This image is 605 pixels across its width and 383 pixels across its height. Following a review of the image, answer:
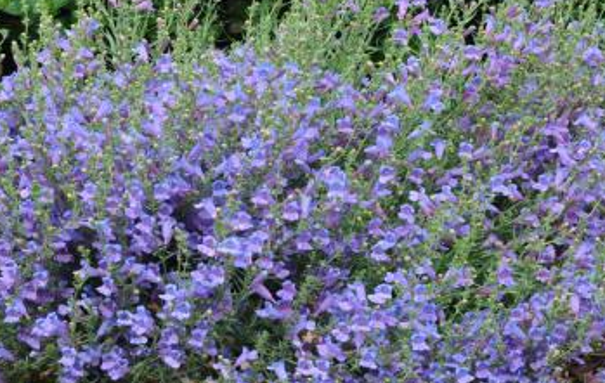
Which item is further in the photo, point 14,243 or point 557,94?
point 557,94

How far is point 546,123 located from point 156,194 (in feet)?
3.84

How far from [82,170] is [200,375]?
51 cm

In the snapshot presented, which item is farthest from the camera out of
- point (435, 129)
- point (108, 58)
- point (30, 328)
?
point (108, 58)

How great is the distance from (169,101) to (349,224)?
486 millimetres

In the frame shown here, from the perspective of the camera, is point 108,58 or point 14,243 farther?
point 108,58

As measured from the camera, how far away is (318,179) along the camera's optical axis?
283cm

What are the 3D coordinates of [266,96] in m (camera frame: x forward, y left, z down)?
(2.89, 0.08, -0.21)

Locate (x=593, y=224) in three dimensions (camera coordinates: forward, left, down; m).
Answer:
(3.30, -0.72, 0.08)

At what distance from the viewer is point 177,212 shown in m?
2.96

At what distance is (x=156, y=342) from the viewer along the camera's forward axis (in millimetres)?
2717

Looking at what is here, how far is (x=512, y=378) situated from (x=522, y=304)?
17 centimetres

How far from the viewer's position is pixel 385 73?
326cm

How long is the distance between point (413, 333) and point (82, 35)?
111 cm

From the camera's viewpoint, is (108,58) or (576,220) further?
(108,58)

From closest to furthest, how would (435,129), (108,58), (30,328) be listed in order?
(30,328), (435,129), (108,58)

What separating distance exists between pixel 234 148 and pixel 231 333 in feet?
1.36

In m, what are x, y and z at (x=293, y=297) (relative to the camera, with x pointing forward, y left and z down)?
(2.87, 0.02, 0.23)

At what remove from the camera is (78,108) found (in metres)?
3.07

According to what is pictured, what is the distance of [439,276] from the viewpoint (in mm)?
3033

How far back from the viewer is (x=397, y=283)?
273 cm

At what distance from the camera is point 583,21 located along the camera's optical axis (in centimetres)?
354

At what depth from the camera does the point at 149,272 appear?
272 centimetres
